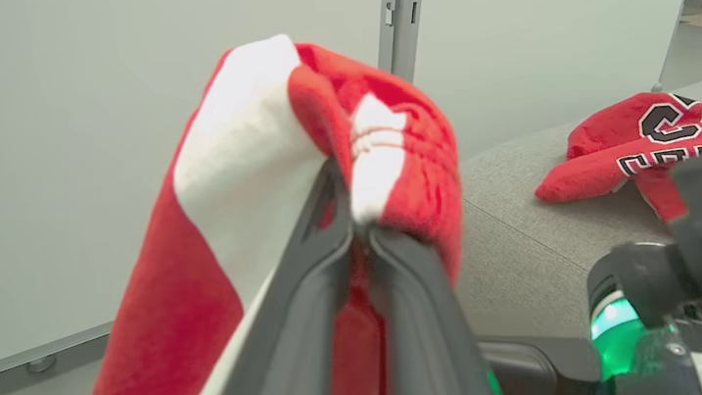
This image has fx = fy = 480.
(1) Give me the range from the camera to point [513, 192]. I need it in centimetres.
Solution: 52.8 cm
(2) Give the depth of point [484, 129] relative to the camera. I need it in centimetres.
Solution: 99.5 cm
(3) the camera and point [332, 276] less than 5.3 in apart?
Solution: Yes
